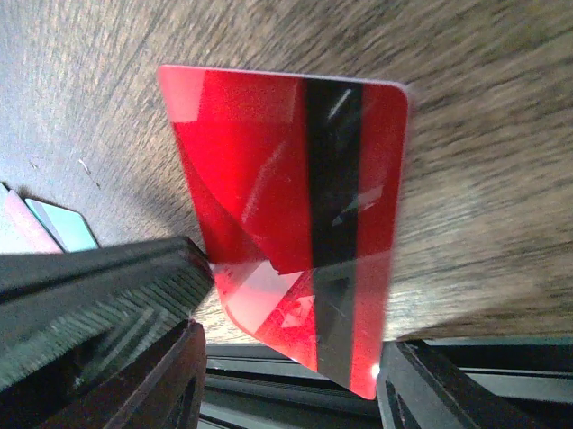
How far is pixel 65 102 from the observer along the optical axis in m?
0.100

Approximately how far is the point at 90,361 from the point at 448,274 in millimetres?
97

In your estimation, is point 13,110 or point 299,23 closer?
point 299,23

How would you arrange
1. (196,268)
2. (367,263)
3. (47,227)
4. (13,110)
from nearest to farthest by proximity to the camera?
1. (367,263)
2. (196,268)
3. (13,110)
4. (47,227)

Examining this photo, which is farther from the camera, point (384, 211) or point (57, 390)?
point (57, 390)

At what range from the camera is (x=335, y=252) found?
0.073 m

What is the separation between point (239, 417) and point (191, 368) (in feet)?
0.297

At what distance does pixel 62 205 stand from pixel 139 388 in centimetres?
11.9

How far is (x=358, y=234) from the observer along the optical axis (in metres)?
0.067

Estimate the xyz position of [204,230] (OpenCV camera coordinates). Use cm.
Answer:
(-2.3, 0.4, 9.7)

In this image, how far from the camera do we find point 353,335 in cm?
8.5

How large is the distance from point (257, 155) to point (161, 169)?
34 millimetres

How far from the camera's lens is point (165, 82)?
0.073 meters

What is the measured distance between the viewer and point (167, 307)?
9.2cm

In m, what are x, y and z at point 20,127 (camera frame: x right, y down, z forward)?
(-0.099, -0.032, 0.128)

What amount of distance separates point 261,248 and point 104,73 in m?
0.056

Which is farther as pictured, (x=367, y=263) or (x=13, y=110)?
(x=13, y=110)

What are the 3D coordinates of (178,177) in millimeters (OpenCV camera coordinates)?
(-28, -9, 90)

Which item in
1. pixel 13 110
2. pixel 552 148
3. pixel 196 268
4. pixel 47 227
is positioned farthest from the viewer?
pixel 47 227

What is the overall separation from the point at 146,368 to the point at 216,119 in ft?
0.167

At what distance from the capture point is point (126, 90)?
81mm

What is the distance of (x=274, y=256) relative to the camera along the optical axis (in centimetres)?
8.6

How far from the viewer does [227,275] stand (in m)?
0.103
